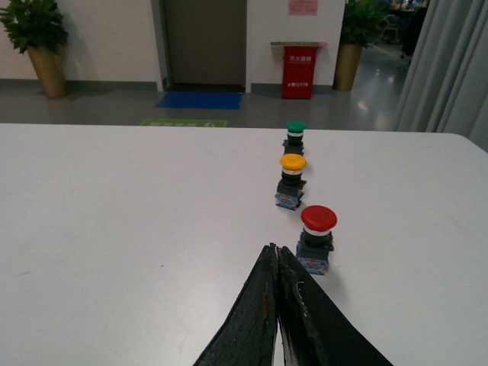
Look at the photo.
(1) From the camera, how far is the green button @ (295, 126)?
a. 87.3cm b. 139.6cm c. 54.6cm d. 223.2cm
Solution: c. 54.6cm
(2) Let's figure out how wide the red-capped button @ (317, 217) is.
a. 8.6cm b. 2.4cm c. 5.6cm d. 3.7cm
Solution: d. 3.7cm
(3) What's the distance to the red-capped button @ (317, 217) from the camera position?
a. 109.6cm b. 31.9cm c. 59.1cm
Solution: b. 31.9cm
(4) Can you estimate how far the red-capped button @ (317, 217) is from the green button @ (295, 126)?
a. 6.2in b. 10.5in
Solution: b. 10.5in
